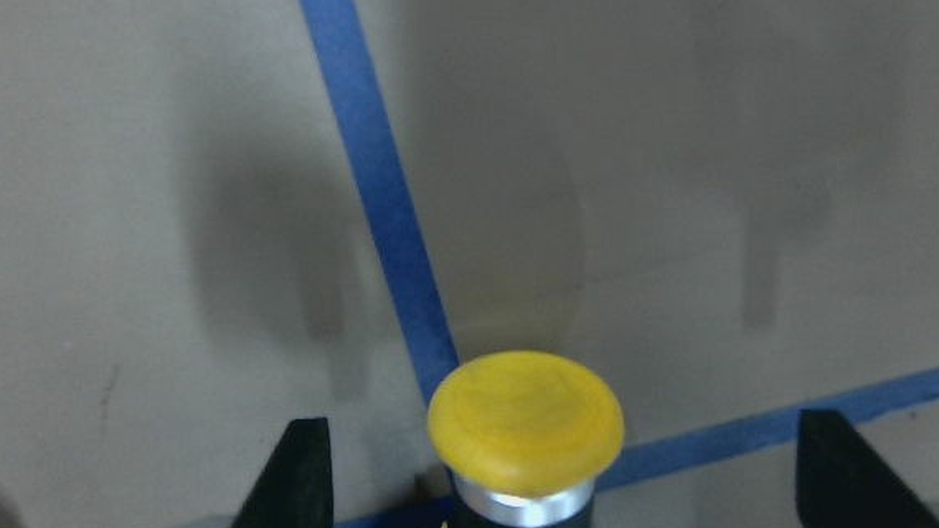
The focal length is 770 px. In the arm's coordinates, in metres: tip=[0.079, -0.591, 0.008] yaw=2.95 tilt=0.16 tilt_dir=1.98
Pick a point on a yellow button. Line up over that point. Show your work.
Yellow button: at (523, 423)
Going straight down, the gripper lands at: (557, 432)
Error right in the picture ≈ -0.009 m
Error up in the picture ≈ 0.010 m
Picture right, in the arm's axes = (cos(yaw), sin(yaw)) = (cos(2.95), sin(2.95)) = (-0.982, 0.190)
Picture up, in the arm's axes = (-sin(yaw), cos(yaw)) = (-0.190, -0.982)
Move = error right × picture right + error up × picture up = -0.009 × (-0.982, 0.190) + 0.010 × (-0.190, -0.982) = (0.007, -0.012) m
New position = tip + move = (0.079, -0.591) + (0.007, -0.012) = (0.086, -0.603) m
Length of the move = √(0.007² + (-0.012)²) = 0.014 m
Lined up before moving (within 0.02 m)? 0.014 < 0.02, so yes
